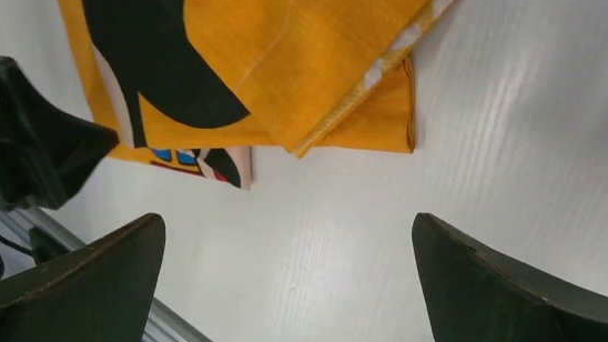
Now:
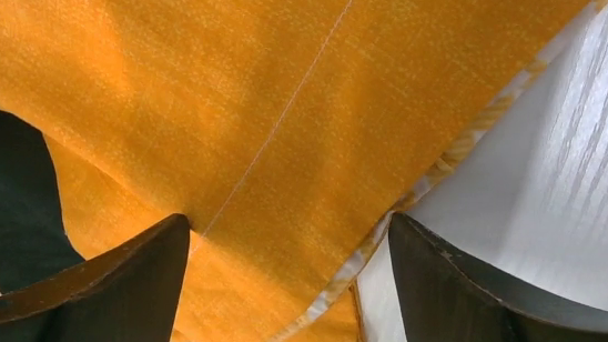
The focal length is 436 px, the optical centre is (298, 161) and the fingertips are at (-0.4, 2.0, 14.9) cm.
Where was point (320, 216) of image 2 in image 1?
out of view
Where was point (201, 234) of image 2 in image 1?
out of view
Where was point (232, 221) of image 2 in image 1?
out of view
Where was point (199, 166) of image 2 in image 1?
out of view
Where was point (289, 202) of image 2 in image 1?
out of view
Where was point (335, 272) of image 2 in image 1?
[394, 39]
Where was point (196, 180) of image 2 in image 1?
out of view
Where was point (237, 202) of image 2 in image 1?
out of view
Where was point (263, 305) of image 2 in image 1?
[329, 74]
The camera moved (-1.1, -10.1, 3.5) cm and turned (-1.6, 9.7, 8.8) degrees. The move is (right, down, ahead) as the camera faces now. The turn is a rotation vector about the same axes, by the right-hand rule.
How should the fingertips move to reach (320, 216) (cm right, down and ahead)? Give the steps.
Match in image 1: out of view, so can't triangulate
Depth ≈ 15.1 cm
Right of the camera = (x − centre x) × depth ÷ focal length = (320 − 298) × 15.1 ÷ 436 = 0.8 cm
Down from the camera = (y − centre y) × depth ÷ focal length = (216 − 161) × 15.1 ÷ 436 = 1.9 cm
From the fingertips = (right, down, depth) − fingertips = (0.8, 1.9, 15.1) − (-0.4, 2.0, 14.9) = (1.2, -0.1, 0.2) cm
Between the fingers? yes
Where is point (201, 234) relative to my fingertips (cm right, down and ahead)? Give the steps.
Match in image 1: out of view, so can't triangulate
Depth ≈ 16.3 cm
Right of the camera = (x − centre x) × depth ÷ focal length = (201 − 298) × 16.3 ÷ 436 = -3.6 cm
Down from the camera = (y − centre y) × depth ÷ focal length = (234 − 161) × 16.3 ÷ 436 = 2.7 cm
From the fingertips = (right, down, depth) − fingertips = (-3.6, 2.7, 16.3) − (-0.4, 2.0, 14.9) = (-3.2, 0.7, 1.4) cm
Between the fingers? maybe
